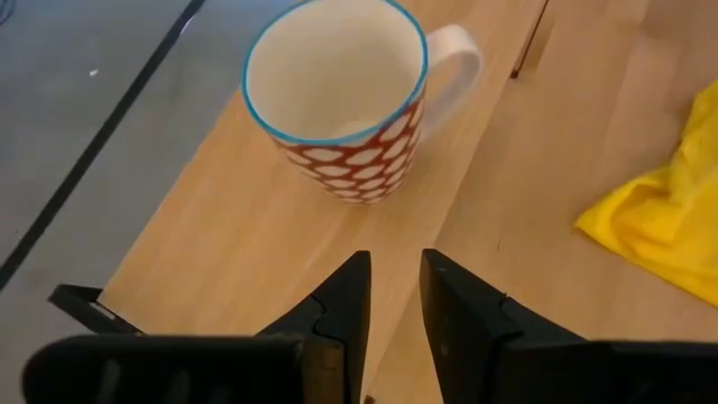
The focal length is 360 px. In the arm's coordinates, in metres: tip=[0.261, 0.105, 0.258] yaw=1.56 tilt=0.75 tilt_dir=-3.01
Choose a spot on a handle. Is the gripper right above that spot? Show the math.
Handle: pixel (450, 43)
Where the gripper would land: (406, 313)
Offset right in the picture ≈ 0.029 m
Offset up in the picture ≈ 0.112 m
Picture right, in the arm's axes = (cos(yaw), sin(yaw)) = (cos(1.56), sin(1.56)) = (0.011, 1.000)
Picture up, in the arm's axes = (-sin(yaw), cos(yaw)) = (-1.000, 0.011)
Move = offset right * picture right + offset up * picture up = 0.029 * (0.011, 1.000) + 0.112 * (-1.000, 0.011) = (-0.112, 0.030) m
Target = tip + move = (0.261, 0.105) + (-0.112, 0.030) = (0.149, 0.135) m
Length of the move = sqrt((-0.112)^2 + 0.030^2) = 0.116 m
Lined up (within 0.02 m)? 0.116 >= 0.02, so no
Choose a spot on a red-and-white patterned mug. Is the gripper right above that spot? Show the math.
Red-and-white patterned mug: pixel (342, 56)
Where the gripper would land: (406, 313)
Offset right in the picture ≈ -0.024 m
Offset up in the picture ≈ 0.117 m
Picture right, in the arm's axes = (cos(yaw), sin(yaw)) = (cos(1.56), sin(1.56)) = (0.011, 1.000)
Picture up, in the arm's axes = (-sin(yaw), cos(yaw)) = (-1.000, 0.011)
Move = offset right * picture right + offset up * picture up = -0.024 * (0.011, 1.000) + 0.117 * (-1.000, 0.011) = (-0.117, -0.023) m
Target = tip + move = (0.261, 0.105) + (-0.117, -0.023) = (0.144, 0.082) m
Length of the move = sqrt((-0.117)^2 + (-0.023)^2) = 0.119 m
Lined up (within 0.02 m)? 0.119 >= 0.02, so no
